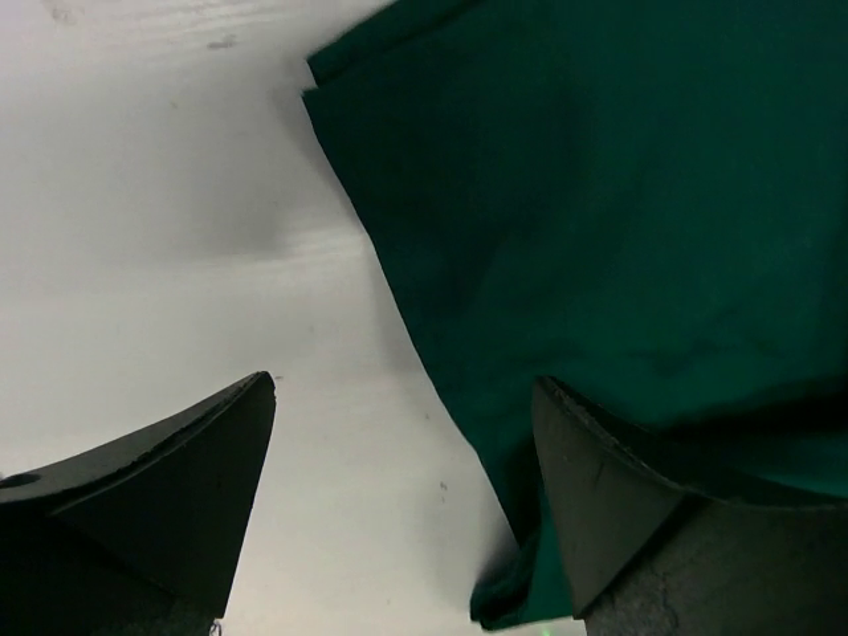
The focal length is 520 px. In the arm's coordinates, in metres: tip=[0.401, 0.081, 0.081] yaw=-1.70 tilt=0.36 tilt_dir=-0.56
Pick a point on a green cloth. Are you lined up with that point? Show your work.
Green cloth: pixel (596, 188)
Going straight down, the gripper lands at: (387, 289)
Gap right in the picture ≈ 0.076 m
Gap up in the picture ≈ 0.036 m
Picture right, in the arm's axes = (cos(yaw), sin(yaw)) = (cos(-1.70), sin(-1.70)) = (-0.129, -0.992)
Picture up, in the arm's axes = (-sin(yaw), cos(yaw)) = (0.992, -0.129)
Move = gap right × picture right + gap up × picture up = 0.076 × (-0.129, -0.992) + 0.036 × (0.992, -0.129) = (0.026, -0.080) m
Goal = tip + move = (0.401, 0.081) + (0.026, -0.080) = (0.427, 0.001) m
Distance to move = √(0.026² + (-0.080)²) = 0.084 m
Lined up (within 0.02 m)? 0.084 ≥ 0.02, so no
